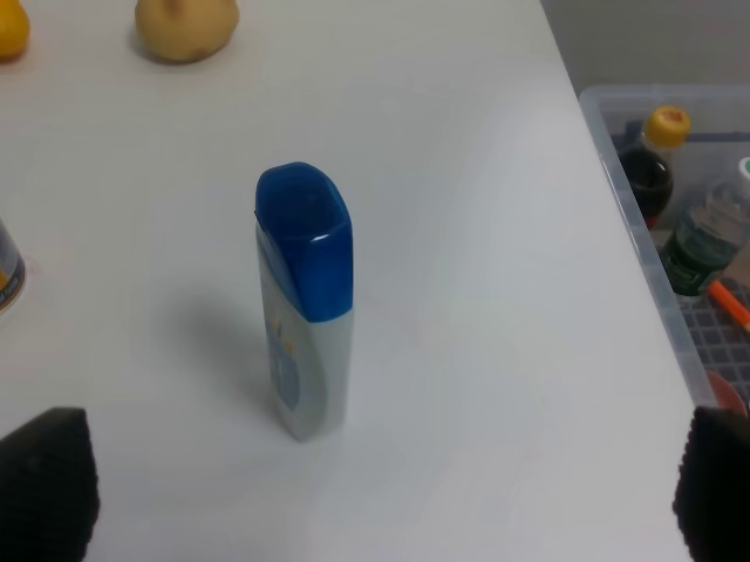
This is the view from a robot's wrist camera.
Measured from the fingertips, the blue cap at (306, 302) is 16.4 centimeters away.
